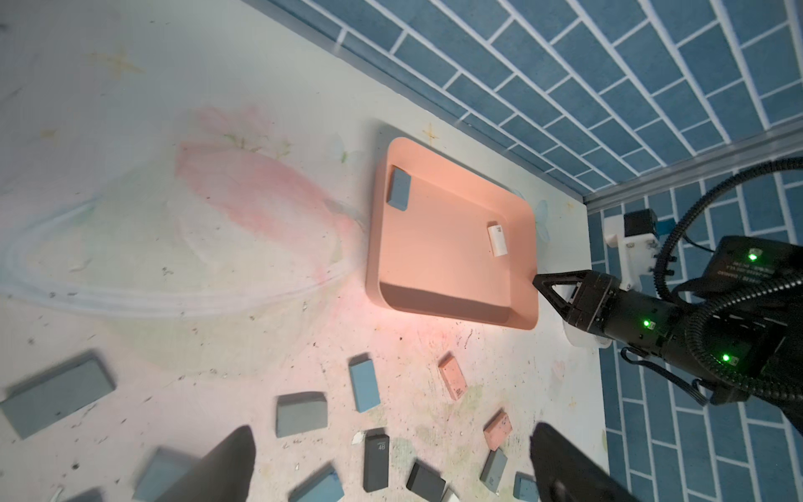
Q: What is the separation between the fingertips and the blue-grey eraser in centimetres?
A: I estimate 29.2 cm.
